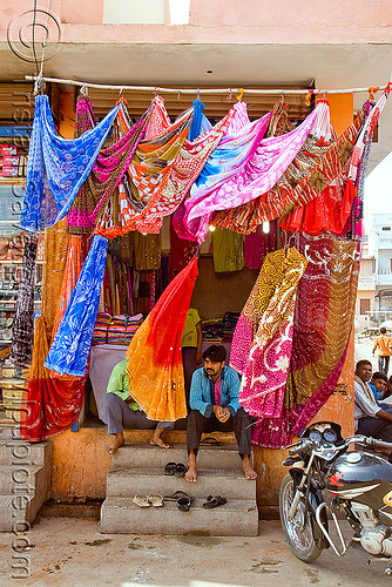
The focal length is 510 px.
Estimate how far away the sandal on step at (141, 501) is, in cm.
420.9
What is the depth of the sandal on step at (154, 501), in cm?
421.9
